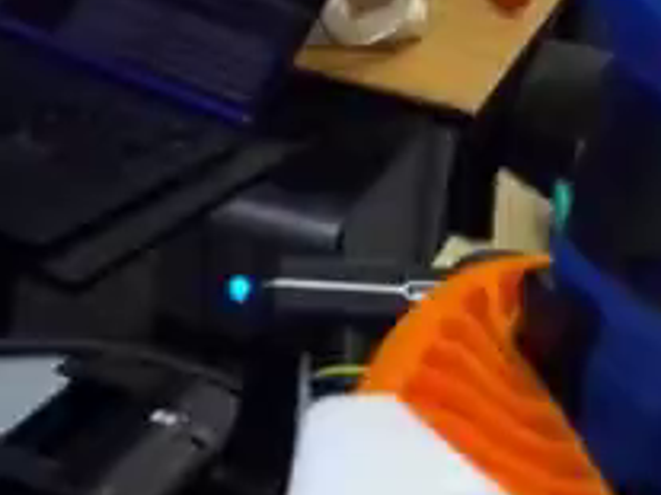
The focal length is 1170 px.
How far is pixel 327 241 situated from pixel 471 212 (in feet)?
1.44

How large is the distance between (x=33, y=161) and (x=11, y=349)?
51.3 centimetres

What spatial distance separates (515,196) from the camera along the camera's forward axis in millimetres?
1172

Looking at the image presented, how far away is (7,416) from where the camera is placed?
40.3cm

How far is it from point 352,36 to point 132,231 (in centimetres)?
66.5

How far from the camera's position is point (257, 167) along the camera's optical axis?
960mm

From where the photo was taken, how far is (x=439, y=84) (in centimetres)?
145.2

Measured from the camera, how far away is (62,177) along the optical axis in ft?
2.99

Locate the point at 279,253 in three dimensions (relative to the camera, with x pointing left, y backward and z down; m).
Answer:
(0.060, -1.544, 0.008)

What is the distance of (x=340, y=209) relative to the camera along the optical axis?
1.54 meters

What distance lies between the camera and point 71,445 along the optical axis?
0.40m

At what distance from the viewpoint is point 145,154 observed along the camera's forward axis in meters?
0.94

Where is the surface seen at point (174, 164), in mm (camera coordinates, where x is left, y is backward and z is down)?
(113, -931, -63)

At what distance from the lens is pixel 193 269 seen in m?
1.64

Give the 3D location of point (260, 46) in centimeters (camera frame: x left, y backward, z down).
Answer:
(5.5, -100.8, -16.8)
